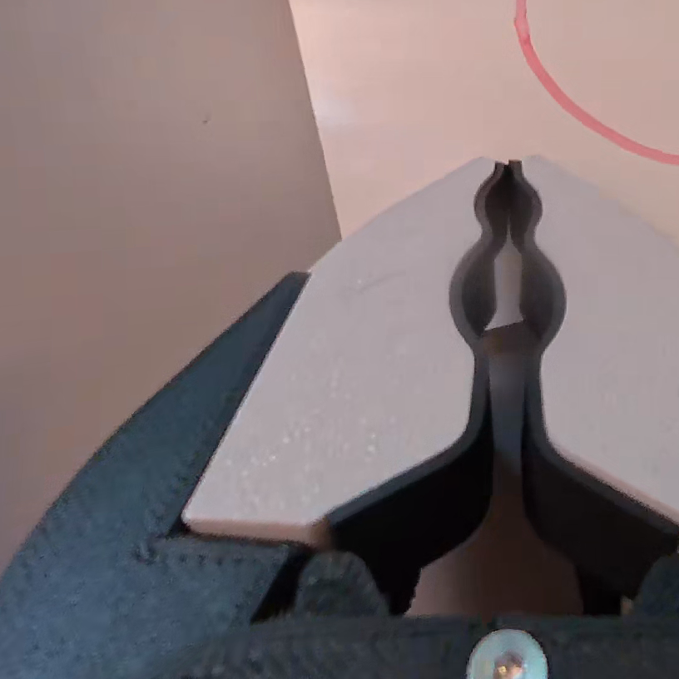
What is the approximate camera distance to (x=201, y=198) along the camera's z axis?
0.164 metres

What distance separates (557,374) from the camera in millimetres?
78

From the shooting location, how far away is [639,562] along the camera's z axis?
6.8 cm

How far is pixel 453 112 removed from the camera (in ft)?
0.468

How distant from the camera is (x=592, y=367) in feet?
0.254

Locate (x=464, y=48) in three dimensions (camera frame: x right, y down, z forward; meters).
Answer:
(0.028, -0.066, 0.140)

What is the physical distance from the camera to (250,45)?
0.157 meters

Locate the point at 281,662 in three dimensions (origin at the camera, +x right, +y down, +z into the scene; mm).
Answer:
(-3, 23, 58)

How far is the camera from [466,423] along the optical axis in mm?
76

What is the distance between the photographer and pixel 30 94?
0.580 feet

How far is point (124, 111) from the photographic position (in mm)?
169

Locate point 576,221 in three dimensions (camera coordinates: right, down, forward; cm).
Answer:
(3.8, -1.9, 9.9)
